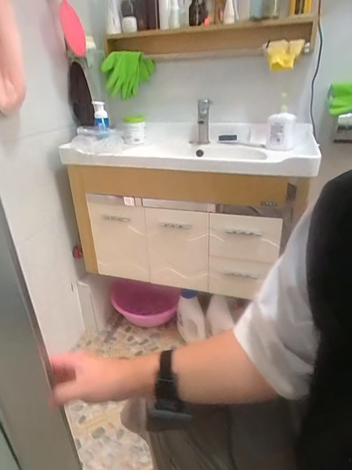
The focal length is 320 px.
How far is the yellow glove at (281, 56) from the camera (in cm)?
100.7
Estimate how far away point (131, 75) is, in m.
1.137
